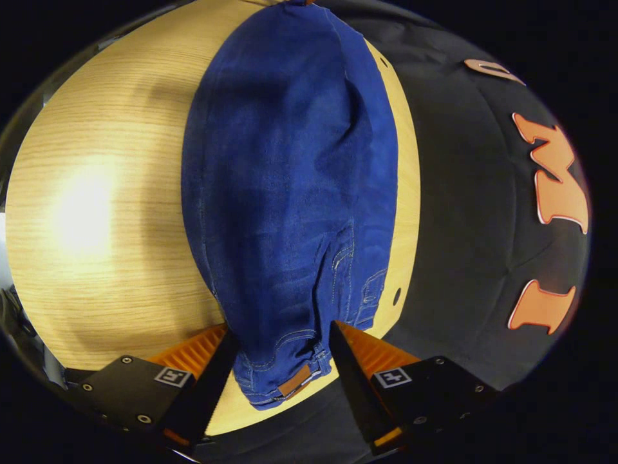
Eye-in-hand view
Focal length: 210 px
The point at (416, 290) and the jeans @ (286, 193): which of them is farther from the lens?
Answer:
The point at (416, 290)
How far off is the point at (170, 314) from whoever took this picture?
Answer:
~3.5 inches
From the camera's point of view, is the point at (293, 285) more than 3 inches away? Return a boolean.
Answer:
True
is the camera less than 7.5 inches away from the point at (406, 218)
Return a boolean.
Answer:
False
